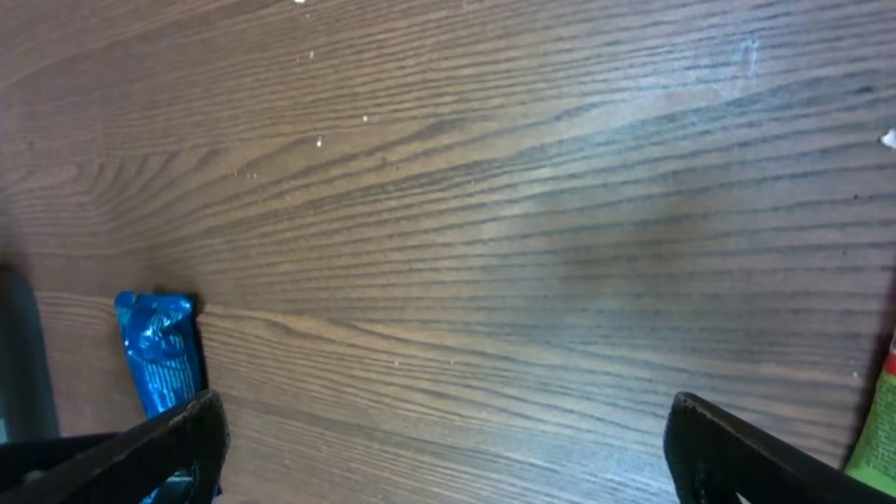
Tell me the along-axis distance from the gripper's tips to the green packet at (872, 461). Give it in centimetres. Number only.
6.1
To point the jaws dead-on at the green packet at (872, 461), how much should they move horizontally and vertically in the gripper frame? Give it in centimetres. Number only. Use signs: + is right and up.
(17.4, -8.3)
